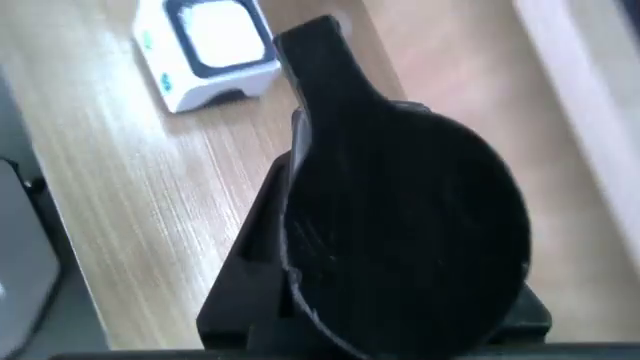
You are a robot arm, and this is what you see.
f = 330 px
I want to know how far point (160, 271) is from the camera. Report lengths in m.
0.278 m

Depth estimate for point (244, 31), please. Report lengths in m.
0.315 m

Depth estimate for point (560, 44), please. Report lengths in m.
0.234 m

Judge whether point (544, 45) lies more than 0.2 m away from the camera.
yep

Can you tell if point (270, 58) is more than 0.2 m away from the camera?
yep

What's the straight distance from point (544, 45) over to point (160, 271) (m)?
0.353 m

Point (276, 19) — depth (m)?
0.430 m

